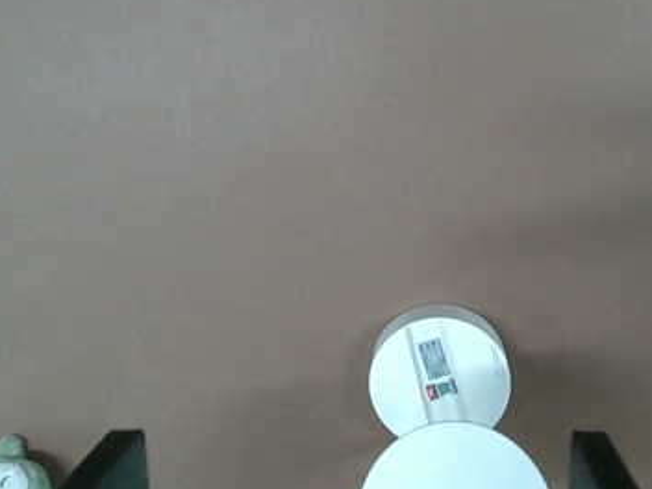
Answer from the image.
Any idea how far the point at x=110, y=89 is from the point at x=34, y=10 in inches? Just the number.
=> 3.5
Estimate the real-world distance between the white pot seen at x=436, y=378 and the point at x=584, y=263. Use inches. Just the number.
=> 6.3
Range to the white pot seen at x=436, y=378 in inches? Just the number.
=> 23.8
